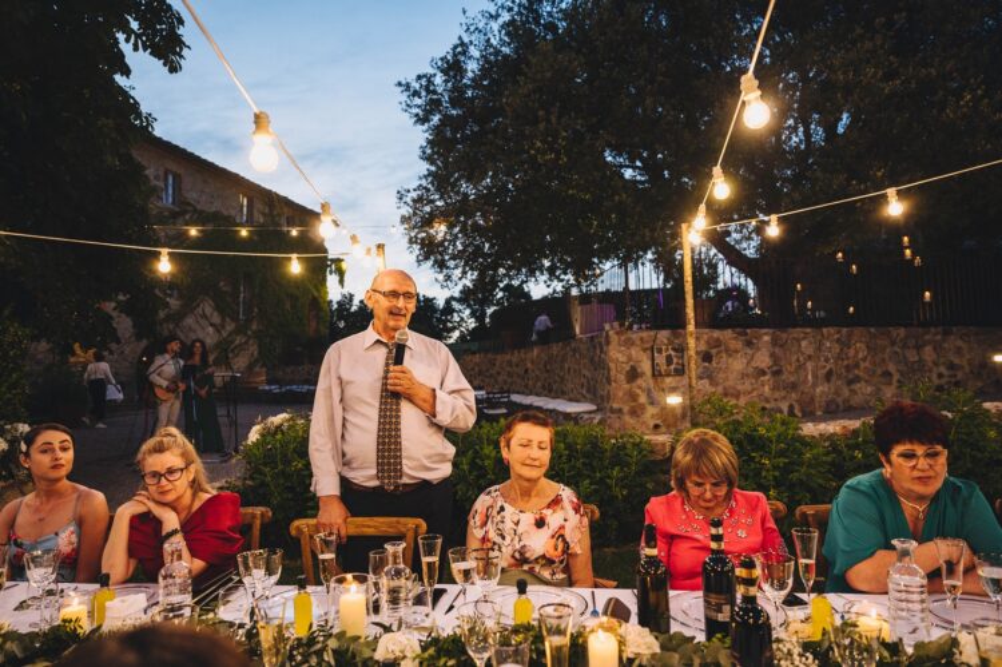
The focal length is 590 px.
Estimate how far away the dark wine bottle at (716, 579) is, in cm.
180.1
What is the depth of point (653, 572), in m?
1.946
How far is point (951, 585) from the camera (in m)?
1.894
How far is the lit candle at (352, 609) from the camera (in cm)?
183.6
